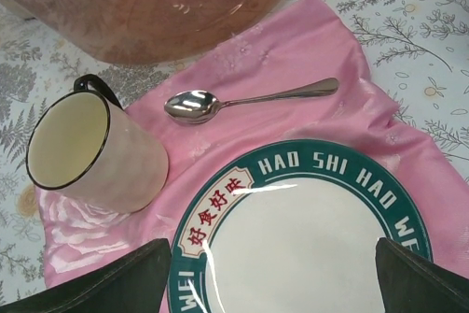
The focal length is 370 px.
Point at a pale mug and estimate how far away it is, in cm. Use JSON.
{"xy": [75, 144], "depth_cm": 31.5}
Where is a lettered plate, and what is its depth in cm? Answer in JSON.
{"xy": [276, 301], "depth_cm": 27.6}
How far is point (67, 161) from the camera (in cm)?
31.0
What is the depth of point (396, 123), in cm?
28.2
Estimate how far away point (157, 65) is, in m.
0.413
